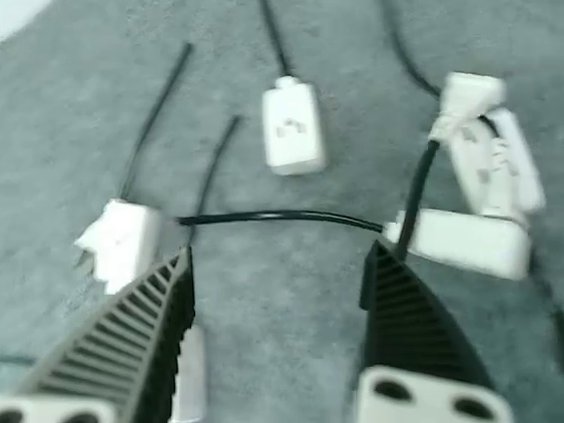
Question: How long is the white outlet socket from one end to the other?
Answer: approximately 61 millimeters

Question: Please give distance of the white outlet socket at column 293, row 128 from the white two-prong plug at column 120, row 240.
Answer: approximately 125 millimeters

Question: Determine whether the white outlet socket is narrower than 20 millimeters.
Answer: no

